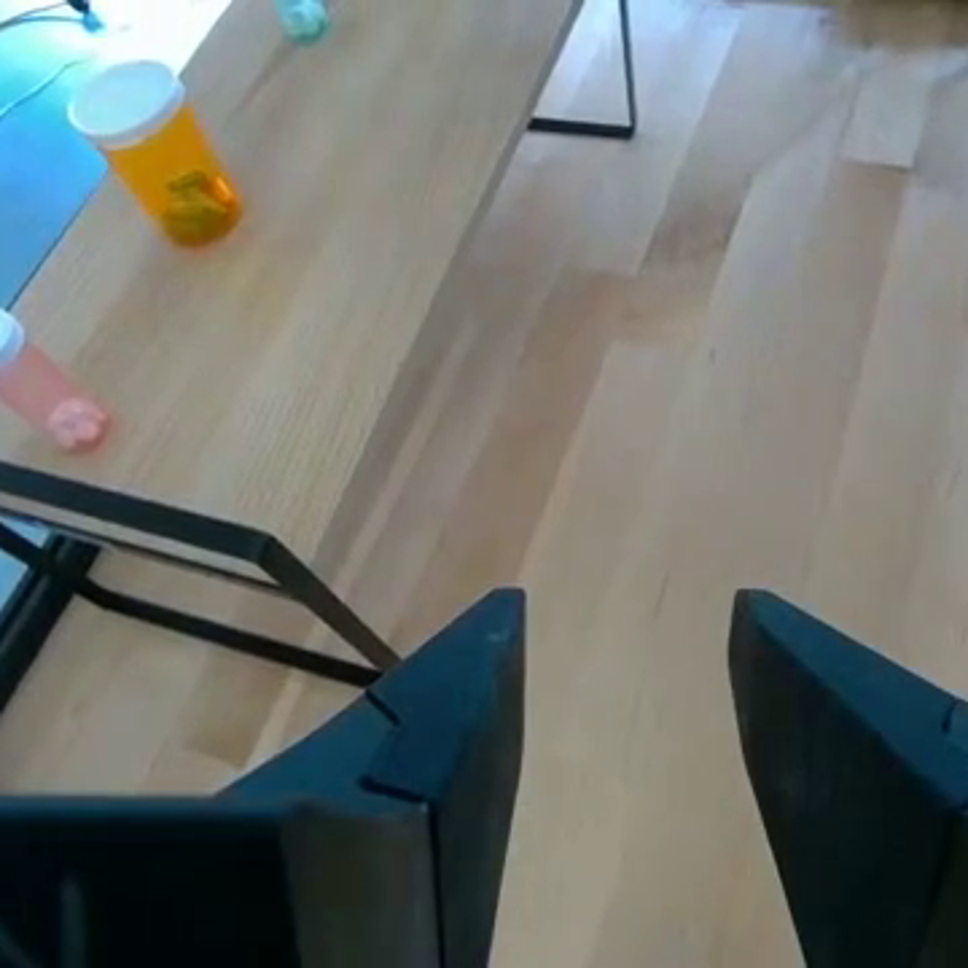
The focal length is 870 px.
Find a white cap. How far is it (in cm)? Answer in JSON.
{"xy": [127, 98], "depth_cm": 34.2}
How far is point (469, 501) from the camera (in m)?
0.480
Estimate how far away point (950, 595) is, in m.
0.411
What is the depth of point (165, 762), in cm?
43.8
